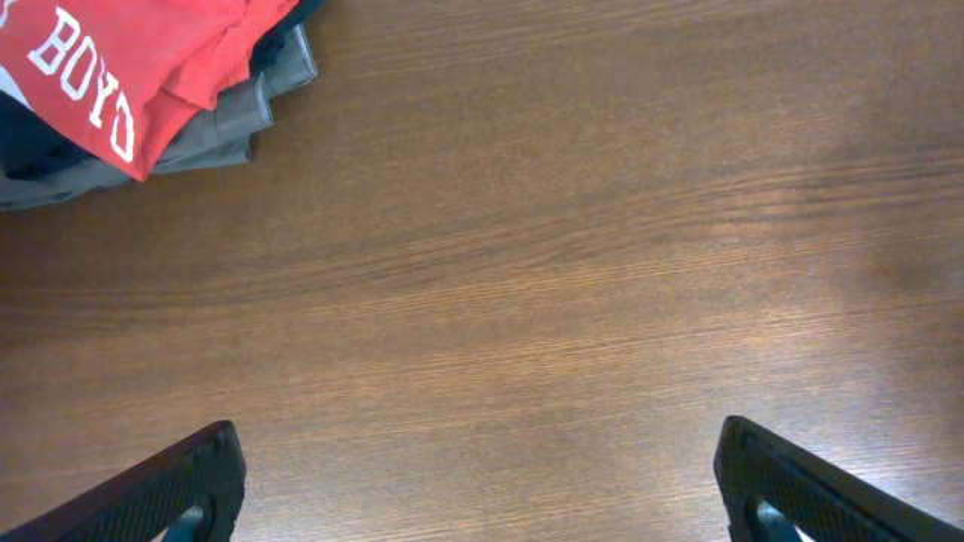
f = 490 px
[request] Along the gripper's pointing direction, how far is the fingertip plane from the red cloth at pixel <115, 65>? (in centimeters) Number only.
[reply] 27.5
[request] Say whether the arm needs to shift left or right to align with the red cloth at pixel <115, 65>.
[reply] left
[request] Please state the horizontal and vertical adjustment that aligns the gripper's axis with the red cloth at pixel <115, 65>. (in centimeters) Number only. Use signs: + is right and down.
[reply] (-24.2, -5.4)
